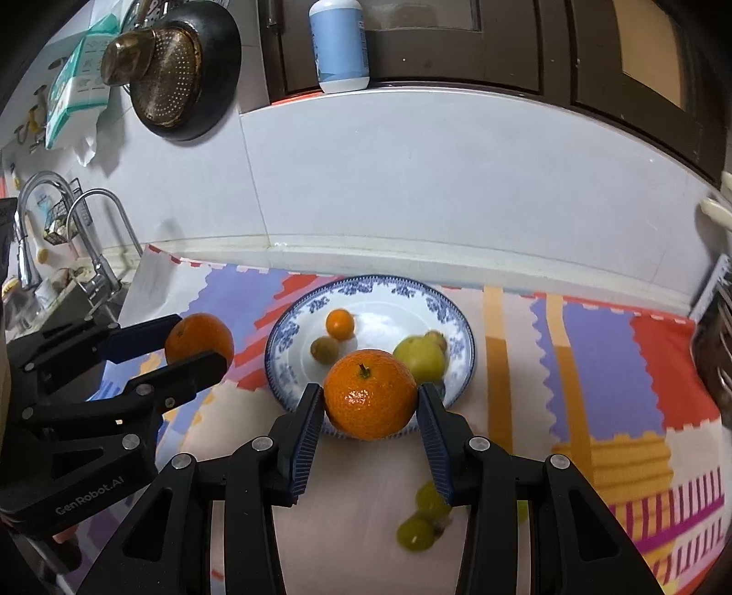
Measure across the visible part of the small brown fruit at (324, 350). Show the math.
Physical size ≈ 2.9 cm
Opposite edges: (316, 361), (334, 340)
Size in pixels = √((334 − 316)² + (361 − 340)²) = 28 px
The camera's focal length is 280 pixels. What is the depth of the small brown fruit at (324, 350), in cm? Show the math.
Depth = focal length × physical size / size in pixels = 280 × 2.9 / 28 = 29.0 cm
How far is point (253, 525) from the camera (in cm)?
4.7
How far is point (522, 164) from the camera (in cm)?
23.8
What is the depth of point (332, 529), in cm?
16.7
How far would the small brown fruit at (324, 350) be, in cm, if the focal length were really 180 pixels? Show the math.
Depth = focal length × physical size / size in pixels = 180 × 2.9 / 28 = 18.6 cm
